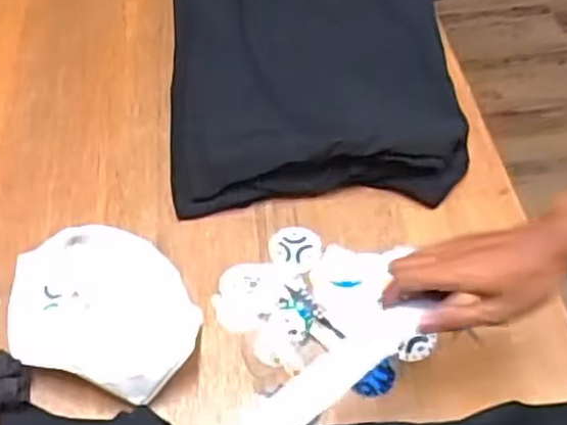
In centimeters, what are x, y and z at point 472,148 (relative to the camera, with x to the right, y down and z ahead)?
(22.1, -7.7, 85.2)

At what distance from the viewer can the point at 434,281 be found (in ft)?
1.931

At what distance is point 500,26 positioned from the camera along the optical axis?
2.141 metres

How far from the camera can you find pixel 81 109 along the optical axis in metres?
0.896

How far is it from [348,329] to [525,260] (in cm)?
21.4

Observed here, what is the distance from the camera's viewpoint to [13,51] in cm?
93.9

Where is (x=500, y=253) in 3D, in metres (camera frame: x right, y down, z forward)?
(0.172, 0.032, 0.588)

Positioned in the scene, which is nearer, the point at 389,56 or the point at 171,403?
the point at 171,403

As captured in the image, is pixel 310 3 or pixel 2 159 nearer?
pixel 2 159

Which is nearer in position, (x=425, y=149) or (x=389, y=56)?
(x=425, y=149)

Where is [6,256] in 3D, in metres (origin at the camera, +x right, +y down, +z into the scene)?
(-0.314, 0.051, 0.765)

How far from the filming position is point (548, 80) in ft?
6.734

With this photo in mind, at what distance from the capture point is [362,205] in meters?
0.820

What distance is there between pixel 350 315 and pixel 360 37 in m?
0.464

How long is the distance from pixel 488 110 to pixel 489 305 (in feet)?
4.711

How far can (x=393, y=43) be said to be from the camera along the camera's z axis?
1.023 metres

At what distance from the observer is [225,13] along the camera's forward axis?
1005 mm

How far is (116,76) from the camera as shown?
3.048 feet

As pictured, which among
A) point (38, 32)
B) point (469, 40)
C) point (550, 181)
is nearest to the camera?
point (38, 32)

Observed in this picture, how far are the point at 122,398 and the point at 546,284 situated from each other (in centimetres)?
38.8

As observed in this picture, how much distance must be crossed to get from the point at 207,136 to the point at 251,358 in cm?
28.0

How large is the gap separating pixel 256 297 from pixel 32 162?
1.117 ft

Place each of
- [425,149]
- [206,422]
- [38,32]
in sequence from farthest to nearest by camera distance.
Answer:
[38,32]
[425,149]
[206,422]
